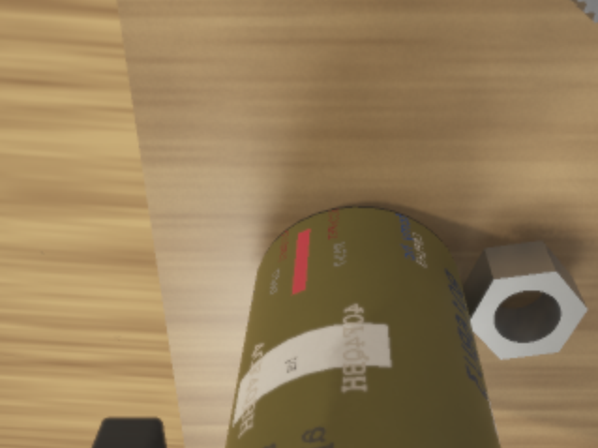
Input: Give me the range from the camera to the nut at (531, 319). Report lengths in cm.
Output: Maybe 18.3cm.
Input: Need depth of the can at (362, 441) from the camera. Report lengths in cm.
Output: Maybe 11.0cm.
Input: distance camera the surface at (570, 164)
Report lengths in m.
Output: Its depth is about 0.165m.
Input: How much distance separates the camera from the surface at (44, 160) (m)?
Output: It's 0.173m away.
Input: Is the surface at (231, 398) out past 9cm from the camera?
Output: Yes.
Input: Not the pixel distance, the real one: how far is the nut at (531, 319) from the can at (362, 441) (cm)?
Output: It's about 9.0cm.
